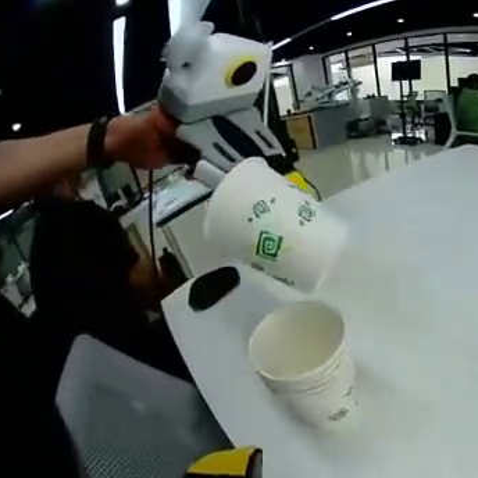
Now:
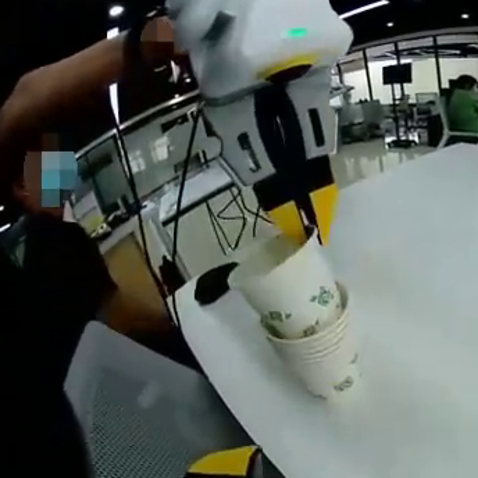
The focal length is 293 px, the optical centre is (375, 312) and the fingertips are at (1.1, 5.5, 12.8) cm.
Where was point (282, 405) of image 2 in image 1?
[275, 424]
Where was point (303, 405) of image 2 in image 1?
[296, 428]
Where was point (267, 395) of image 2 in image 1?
[258, 413]
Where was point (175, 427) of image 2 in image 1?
[165, 442]
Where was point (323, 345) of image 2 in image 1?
[317, 375]
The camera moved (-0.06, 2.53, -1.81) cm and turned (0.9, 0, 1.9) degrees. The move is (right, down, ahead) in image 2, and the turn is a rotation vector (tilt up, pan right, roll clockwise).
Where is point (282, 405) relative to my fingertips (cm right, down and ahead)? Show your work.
In image 1: (275, 424)
Lens distortion: too large to triangulate
Depth ≈ 28.4 cm
Right of the camera ≈ -9.7 cm
Down from the camera ≈ 9.7 cm
From the fingertips = (right, down, depth) - fingertips = (-9.7, 9.7, 28.4) - (1.1, 5.5, 12.8) = (-10.8, 4.2, 15.6) cm
Is that point where the fingertips would close? no
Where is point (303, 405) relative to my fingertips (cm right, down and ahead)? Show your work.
In image 1: (296, 428)
Lens distortion: too large to triangulate
Depth ≈ 28.2 cm
Right of the camera ≈ -7.3 cm
Down from the camera ≈ 9.5 cm
From the fingertips = (right, down, depth) - fingertips = (-7.3, 9.5, 28.2) - (1.1, 5.5, 12.8) = (-8.4, 4.0, 15.4) cm
Is that point where the fingertips would close? no
